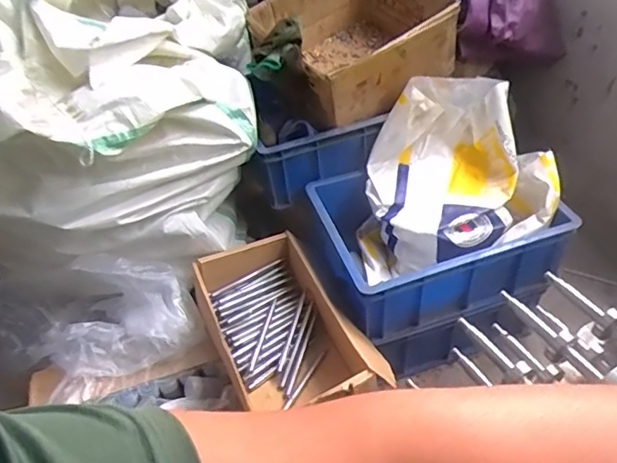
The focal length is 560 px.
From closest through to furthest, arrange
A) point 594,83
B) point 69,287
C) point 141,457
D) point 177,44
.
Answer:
1. point 141,457
2. point 177,44
3. point 69,287
4. point 594,83

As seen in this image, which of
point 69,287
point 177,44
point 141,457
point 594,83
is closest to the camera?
point 141,457

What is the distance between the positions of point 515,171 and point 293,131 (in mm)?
400

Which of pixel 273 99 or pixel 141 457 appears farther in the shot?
pixel 273 99

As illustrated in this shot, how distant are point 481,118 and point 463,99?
0.161 ft

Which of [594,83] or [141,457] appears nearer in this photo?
[141,457]

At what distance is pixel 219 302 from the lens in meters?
1.039

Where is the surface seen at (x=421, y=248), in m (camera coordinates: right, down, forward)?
(0.199, 0.030, 0.984)

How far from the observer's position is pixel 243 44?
114.4 centimetres

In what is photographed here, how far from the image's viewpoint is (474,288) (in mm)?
947

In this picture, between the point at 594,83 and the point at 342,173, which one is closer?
the point at 342,173

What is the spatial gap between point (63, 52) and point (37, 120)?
0.412ft

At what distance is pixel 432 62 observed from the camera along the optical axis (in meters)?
1.036

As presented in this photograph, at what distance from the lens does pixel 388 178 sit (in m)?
1.075

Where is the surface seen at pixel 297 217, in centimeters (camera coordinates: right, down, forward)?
(-2.5, -3.1, 125.1)

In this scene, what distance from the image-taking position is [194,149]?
0.944 m

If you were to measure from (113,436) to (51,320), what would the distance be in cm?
93.7

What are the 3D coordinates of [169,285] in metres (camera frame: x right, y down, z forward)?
(-0.245, 0.095, 0.988)

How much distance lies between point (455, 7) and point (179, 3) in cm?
47.4

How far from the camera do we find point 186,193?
3.205ft

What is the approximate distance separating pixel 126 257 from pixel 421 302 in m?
0.528

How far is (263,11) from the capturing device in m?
1.097

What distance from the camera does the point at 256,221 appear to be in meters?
1.237
